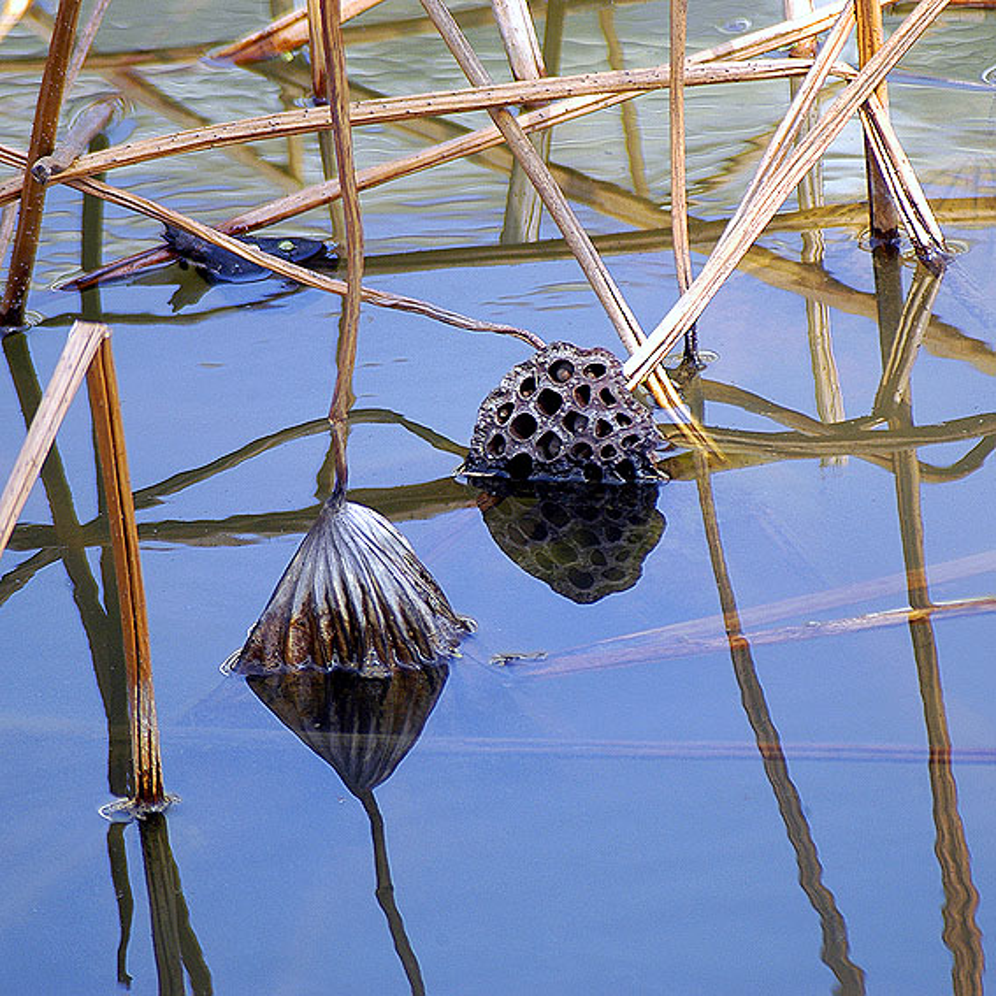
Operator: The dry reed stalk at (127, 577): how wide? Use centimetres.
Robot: 1.2 cm, roughly.
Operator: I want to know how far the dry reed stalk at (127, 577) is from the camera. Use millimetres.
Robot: I'd estimate 980 mm.
